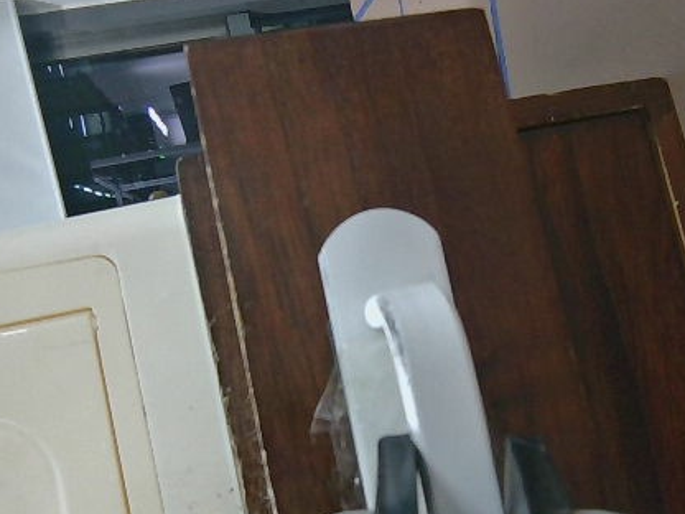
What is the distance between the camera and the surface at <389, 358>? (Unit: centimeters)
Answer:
17.6cm
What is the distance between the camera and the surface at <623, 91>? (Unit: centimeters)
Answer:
31.1cm
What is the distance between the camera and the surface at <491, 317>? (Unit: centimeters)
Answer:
22.0cm
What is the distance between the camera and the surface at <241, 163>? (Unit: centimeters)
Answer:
21.9cm
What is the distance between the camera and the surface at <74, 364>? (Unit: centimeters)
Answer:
28.8cm
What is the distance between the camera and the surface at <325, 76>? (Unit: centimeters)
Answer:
22.5cm
